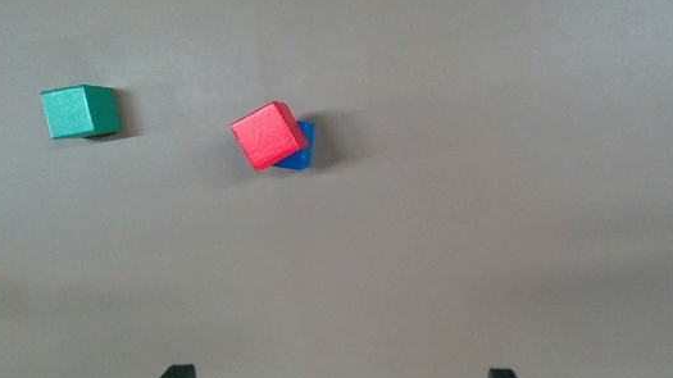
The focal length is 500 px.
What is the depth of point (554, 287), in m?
0.56
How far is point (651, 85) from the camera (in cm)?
52.6
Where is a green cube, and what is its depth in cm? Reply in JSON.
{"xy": [78, 109], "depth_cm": 51.0}
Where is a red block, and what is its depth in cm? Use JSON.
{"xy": [269, 135], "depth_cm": 45.2}
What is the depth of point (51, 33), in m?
0.55
